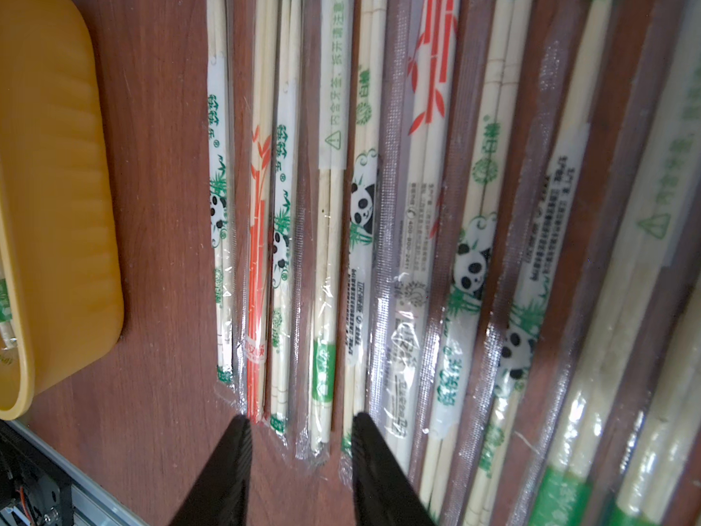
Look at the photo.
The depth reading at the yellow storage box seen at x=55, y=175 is 0.146 m.
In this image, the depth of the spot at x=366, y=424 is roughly 0.084 m.
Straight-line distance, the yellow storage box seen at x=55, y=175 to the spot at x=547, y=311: 0.224 m.
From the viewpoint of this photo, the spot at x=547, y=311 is 0.119 m away.
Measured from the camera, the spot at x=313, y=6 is 0.123 m away.
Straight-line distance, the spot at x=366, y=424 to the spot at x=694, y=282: 0.101 m.
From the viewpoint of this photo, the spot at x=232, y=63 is 0.139 m away.
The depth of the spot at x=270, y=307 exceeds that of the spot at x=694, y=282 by 0.054 m.
